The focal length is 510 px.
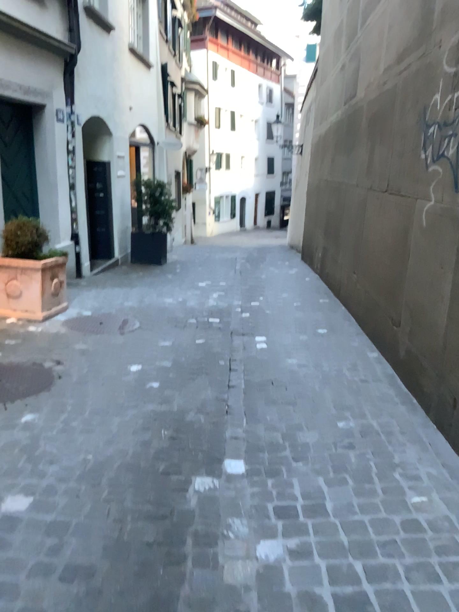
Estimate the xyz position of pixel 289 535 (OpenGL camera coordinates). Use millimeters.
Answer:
(225, -877, -1904)

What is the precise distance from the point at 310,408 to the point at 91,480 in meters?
1.36

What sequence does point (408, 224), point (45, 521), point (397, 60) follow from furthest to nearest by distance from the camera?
point (397, 60), point (408, 224), point (45, 521)

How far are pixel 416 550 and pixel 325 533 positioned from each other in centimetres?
32

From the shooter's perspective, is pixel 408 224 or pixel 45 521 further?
pixel 408 224

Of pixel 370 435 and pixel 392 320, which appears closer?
pixel 370 435

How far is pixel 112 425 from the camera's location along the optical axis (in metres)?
2.77

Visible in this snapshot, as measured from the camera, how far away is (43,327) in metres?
4.72

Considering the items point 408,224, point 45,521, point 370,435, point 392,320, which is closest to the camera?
point 45,521

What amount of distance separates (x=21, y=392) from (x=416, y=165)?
2.87m

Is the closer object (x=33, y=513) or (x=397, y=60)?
(x=33, y=513)

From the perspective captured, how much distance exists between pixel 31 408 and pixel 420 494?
2.11m

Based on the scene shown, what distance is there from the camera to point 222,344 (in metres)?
4.38

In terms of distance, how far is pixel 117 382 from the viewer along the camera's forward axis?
134 inches

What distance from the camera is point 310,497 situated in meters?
2.14

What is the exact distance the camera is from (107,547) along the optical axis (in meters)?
1.81

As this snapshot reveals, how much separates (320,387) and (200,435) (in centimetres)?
103

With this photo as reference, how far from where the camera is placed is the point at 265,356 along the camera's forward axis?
4070 millimetres

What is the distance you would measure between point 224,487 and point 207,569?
494mm

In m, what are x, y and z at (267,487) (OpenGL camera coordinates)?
(0.17, -0.81, -2.22)

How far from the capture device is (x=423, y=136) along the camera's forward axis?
124 inches

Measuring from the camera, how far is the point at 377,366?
3781 millimetres

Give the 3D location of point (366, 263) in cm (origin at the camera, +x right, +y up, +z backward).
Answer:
(127, 34, -475)
